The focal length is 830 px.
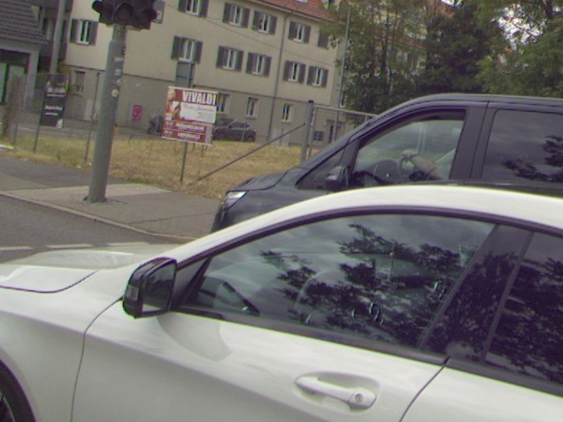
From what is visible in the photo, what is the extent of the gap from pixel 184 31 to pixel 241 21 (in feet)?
17.1

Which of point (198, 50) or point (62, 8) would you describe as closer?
point (62, 8)

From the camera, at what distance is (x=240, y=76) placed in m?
58.0

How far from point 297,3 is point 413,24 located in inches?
813

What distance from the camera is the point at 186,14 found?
175 ft

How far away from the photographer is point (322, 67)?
6444cm

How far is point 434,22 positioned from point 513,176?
45.1 m

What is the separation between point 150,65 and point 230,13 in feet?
23.8

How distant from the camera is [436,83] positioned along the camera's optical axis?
43601 millimetres

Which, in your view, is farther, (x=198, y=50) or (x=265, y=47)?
(x=265, y=47)

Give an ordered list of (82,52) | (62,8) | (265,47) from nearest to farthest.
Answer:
(62,8), (82,52), (265,47)

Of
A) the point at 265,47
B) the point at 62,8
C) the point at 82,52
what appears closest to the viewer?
the point at 62,8

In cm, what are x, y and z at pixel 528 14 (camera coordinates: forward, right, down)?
(2451, 760, -580)

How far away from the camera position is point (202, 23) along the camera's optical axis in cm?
5455

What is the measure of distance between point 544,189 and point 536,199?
183mm

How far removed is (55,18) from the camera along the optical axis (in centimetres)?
5405

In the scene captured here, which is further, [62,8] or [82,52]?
[82,52]

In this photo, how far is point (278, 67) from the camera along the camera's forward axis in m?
60.8

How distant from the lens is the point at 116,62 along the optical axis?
166 ft

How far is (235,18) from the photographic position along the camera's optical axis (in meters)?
56.8

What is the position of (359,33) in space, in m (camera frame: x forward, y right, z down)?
(43.16, 4.16, -8.98)

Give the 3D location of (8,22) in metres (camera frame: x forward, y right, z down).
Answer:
(46.07, -13.86, -9.55)

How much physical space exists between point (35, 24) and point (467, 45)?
23.3 meters
